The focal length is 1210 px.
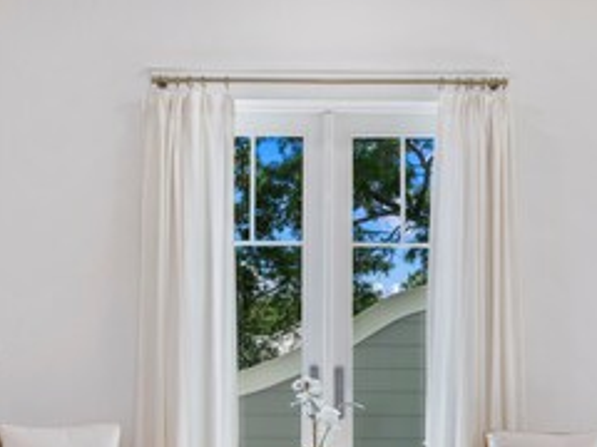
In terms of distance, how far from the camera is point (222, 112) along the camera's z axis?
5575mm

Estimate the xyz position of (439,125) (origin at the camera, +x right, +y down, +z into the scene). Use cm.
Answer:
(64, -44, 554)

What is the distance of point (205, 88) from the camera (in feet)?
18.3

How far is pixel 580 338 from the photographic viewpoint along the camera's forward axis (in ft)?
18.1

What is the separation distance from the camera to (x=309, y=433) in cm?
553

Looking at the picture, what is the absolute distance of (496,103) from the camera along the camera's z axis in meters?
5.50

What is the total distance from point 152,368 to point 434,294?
1311 mm

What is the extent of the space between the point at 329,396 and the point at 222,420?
0.53 m

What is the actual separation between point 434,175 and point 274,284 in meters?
0.90

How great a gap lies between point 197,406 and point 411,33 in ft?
6.47

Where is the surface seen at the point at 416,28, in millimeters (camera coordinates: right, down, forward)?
(548, -895, 5666)

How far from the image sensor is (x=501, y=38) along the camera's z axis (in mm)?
5657

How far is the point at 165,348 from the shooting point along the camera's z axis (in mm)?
5397

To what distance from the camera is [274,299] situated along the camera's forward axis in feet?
18.5

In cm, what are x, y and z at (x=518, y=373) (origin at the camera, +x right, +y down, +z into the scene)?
(99, 67, 535)

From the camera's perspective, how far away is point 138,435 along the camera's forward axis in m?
5.38

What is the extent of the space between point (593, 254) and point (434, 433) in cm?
111

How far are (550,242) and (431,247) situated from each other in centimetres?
56
